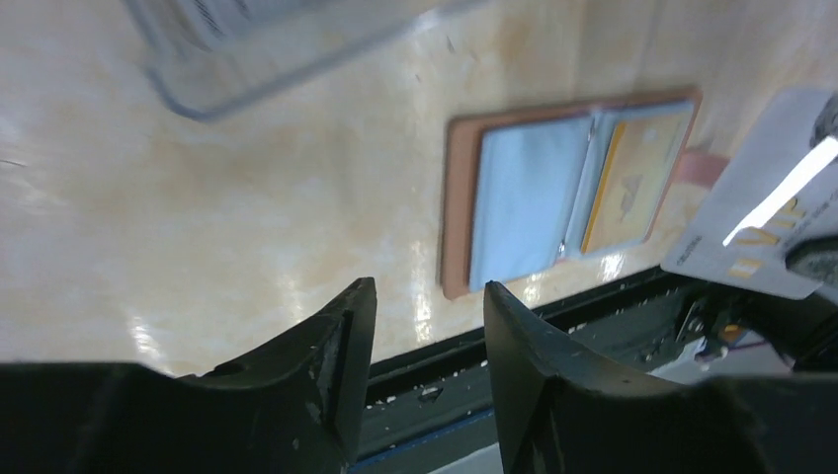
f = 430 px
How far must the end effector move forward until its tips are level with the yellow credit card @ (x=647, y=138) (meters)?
About 0.121m.

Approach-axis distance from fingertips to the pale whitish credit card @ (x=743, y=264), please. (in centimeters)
About 1.8cm.

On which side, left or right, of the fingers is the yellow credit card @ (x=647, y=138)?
Right.

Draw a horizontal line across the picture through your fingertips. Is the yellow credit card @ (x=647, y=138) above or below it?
Above.

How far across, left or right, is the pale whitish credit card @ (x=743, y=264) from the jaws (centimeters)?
Right 12.5cm.

